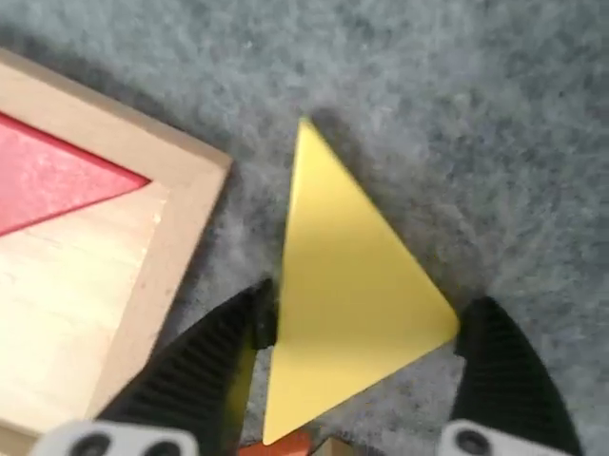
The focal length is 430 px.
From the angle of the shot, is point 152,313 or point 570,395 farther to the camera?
point 570,395

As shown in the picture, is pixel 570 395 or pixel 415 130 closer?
pixel 415 130

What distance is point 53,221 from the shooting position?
0.103 meters

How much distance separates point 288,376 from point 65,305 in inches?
2.42

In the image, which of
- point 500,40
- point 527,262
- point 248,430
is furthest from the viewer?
point 248,430

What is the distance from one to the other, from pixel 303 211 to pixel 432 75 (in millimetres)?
40

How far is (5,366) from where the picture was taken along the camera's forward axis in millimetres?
120

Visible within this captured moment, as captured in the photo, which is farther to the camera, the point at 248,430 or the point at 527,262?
the point at 248,430

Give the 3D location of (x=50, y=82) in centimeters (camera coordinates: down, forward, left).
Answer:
(-2.9, 8.4, 5.2)

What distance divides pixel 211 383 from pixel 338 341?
0.036 meters

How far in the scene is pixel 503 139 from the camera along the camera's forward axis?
0.315ft

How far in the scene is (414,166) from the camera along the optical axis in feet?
0.323

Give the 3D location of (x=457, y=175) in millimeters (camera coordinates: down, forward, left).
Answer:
(-12, 99, -33)

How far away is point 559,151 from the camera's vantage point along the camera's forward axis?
0.318 feet

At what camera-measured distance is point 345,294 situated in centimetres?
10.5

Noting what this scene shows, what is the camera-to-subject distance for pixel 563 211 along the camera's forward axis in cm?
10.3

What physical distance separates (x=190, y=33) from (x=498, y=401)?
0.312ft

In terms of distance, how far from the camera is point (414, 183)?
10.0 cm

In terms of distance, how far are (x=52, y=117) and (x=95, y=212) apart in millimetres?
24

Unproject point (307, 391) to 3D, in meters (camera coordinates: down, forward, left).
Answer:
(0.045, 0.118, 0.002)

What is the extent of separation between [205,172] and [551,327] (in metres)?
0.099

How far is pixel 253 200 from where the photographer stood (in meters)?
0.102

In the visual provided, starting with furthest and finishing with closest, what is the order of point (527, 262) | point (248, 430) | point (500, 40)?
point (248, 430) > point (527, 262) > point (500, 40)
